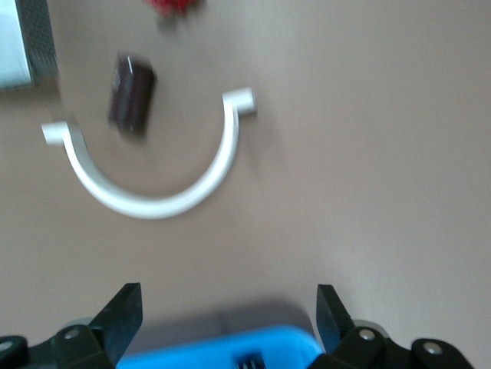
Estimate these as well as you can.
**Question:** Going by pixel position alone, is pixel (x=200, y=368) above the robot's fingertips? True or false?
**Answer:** false

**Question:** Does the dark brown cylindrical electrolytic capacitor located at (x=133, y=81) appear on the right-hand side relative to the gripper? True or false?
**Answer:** false

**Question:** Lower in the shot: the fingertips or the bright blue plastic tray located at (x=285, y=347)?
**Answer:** the bright blue plastic tray located at (x=285, y=347)

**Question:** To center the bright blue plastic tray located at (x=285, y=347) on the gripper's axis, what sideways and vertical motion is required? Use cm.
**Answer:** right 4.8 cm and down 10.9 cm

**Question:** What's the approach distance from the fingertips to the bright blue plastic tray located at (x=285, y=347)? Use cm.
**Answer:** 12.3 cm

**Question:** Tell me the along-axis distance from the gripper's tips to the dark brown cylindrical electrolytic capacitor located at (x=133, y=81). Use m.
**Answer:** 0.109 m

